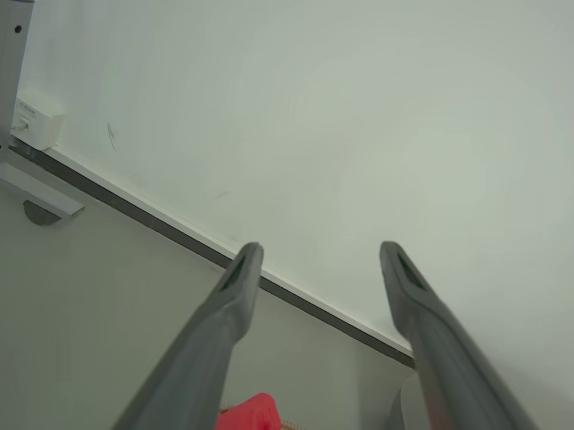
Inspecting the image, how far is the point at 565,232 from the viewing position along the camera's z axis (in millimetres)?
634

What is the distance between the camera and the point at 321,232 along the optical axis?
724 mm

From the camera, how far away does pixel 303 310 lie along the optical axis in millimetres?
845

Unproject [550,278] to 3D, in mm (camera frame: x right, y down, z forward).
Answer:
(711, 171, 698)

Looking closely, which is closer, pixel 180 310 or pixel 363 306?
pixel 180 310

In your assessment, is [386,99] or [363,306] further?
[363,306]

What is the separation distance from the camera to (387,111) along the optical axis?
576 millimetres

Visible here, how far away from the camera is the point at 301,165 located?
2.137 feet

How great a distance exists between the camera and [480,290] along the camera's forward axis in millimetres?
747

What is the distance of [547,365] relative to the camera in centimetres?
85.1

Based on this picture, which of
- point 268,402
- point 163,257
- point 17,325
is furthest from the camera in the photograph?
point 163,257

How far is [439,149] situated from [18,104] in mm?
873

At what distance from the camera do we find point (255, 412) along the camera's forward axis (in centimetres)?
38.7

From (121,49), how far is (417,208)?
701 mm

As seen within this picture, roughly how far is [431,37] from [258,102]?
1.133 feet

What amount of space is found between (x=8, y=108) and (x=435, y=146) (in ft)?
2.622

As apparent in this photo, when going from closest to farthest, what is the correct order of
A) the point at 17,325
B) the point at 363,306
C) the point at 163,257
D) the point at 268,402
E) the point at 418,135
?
the point at 268,402 → the point at 17,325 → the point at 418,135 → the point at 163,257 → the point at 363,306

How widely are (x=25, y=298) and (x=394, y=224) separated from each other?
741mm

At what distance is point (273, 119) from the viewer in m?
0.613

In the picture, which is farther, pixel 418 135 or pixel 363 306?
pixel 363 306

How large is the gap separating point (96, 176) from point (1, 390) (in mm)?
459

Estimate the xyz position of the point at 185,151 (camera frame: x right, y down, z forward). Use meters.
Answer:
(-0.224, -0.141, 0.671)

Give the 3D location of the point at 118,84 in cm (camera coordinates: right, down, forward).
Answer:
(-34.1, -26.6, 62.2)
